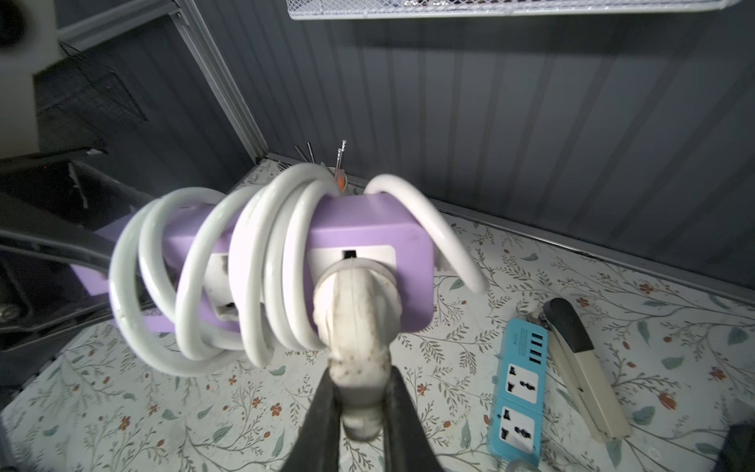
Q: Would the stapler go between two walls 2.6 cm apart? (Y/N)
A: N
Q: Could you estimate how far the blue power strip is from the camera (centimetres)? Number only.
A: 30.8
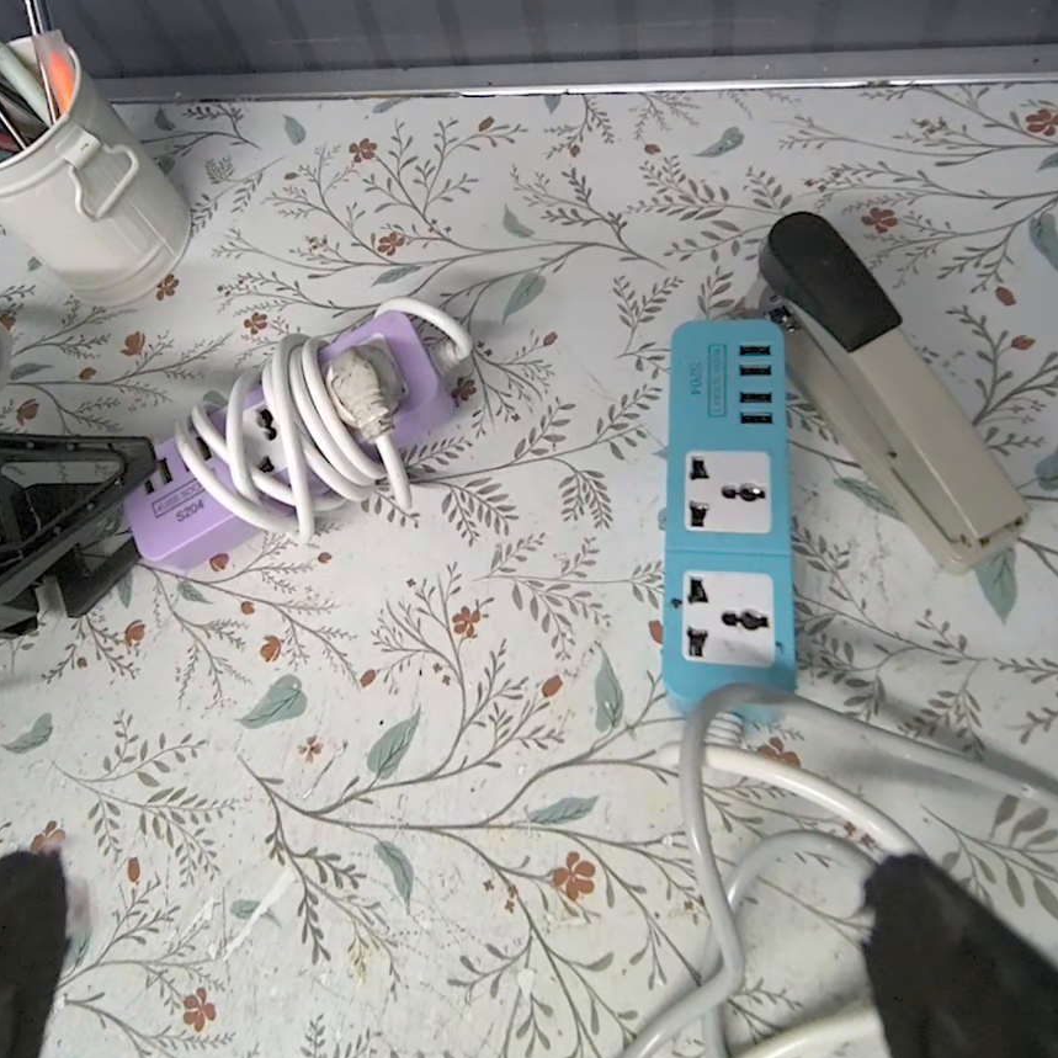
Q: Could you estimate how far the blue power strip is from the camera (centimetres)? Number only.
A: 35.0
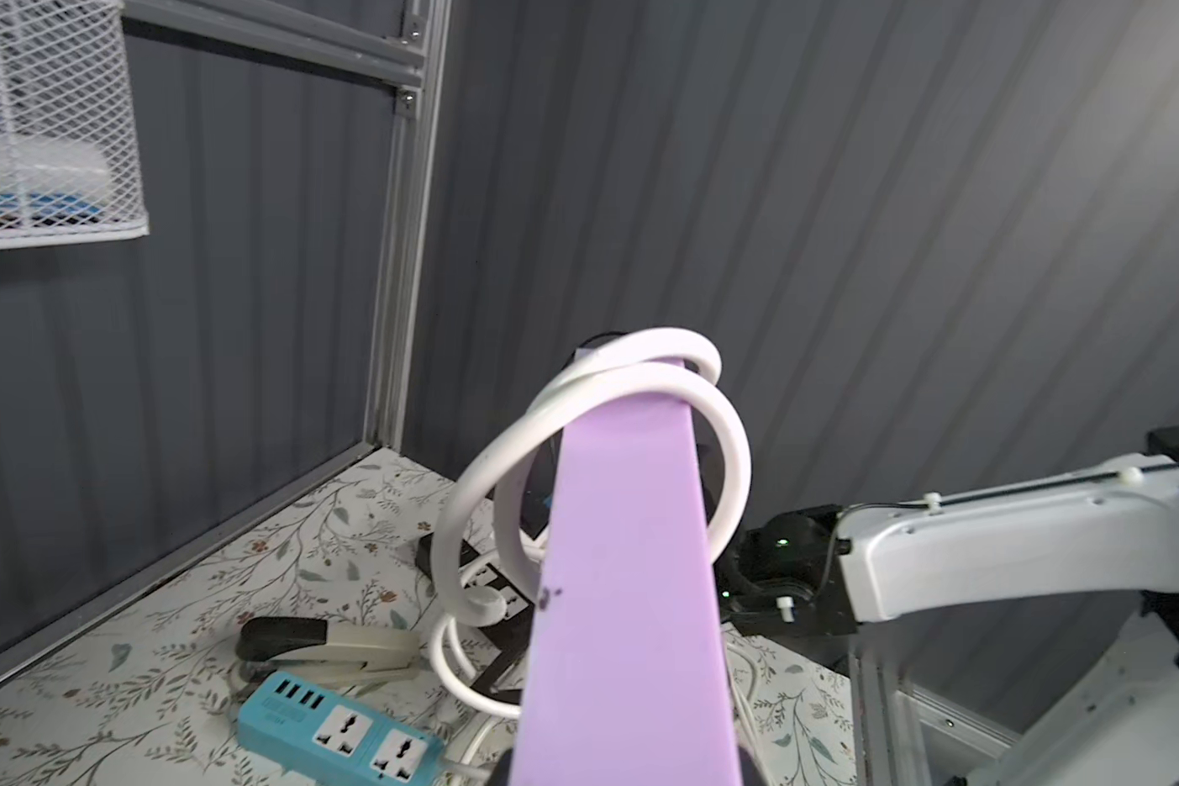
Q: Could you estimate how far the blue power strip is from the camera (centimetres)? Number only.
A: 44.2
